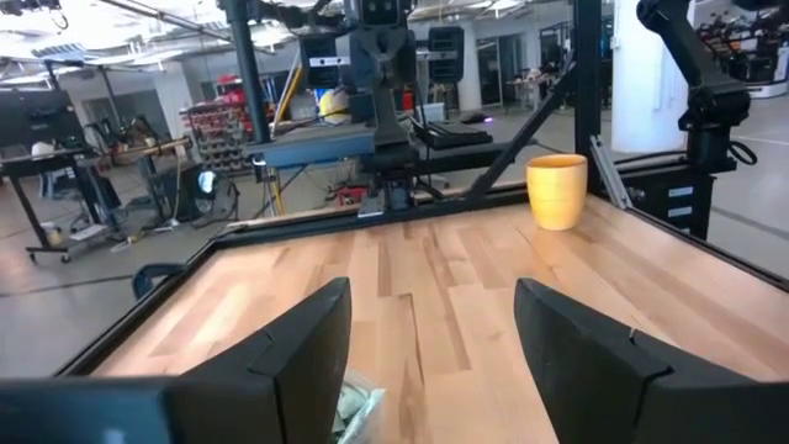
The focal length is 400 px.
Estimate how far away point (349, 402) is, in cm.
30.5
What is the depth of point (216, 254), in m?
0.716
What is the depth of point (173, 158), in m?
3.559
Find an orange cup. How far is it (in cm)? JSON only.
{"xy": [557, 172], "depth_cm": 59.3}
